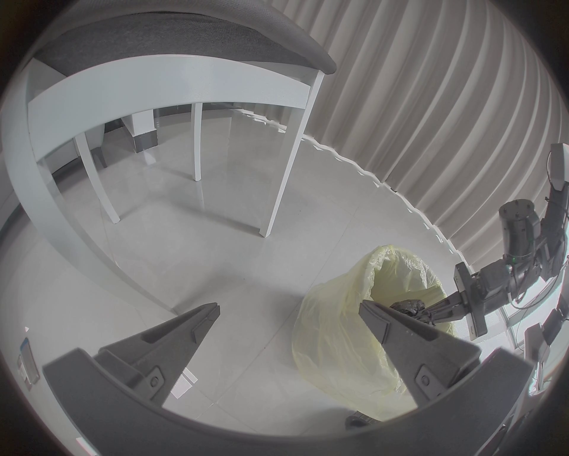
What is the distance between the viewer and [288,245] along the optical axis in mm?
479

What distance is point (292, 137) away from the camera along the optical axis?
0.26 m

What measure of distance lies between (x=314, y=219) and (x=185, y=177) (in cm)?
55.3

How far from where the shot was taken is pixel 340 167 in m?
1.08

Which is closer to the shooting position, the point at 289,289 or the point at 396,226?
the point at 289,289

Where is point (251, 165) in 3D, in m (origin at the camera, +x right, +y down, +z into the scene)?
(-0.172, -0.320, 0.729)

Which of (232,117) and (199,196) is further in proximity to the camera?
(232,117)

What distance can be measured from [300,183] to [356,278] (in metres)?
0.64

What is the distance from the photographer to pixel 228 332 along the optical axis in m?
0.28

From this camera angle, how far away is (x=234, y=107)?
153.6 centimetres

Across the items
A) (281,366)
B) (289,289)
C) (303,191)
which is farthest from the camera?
(303,191)

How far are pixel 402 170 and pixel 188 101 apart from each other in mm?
1421

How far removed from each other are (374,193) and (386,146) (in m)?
0.44

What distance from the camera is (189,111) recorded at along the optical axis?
3.844 feet

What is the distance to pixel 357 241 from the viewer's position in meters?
0.59

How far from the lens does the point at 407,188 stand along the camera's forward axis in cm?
107.7

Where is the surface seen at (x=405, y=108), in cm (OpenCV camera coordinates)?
(86.5, -87.1, 73.7)

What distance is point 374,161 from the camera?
43.22 inches

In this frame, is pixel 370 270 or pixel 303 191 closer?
pixel 370 270

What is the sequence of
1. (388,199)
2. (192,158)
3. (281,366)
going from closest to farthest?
(281,366) < (192,158) < (388,199)

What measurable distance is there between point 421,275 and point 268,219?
37.5cm

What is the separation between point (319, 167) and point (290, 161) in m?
0.73

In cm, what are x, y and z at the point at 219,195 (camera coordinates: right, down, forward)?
(-24.3, -12.6, 53.2)
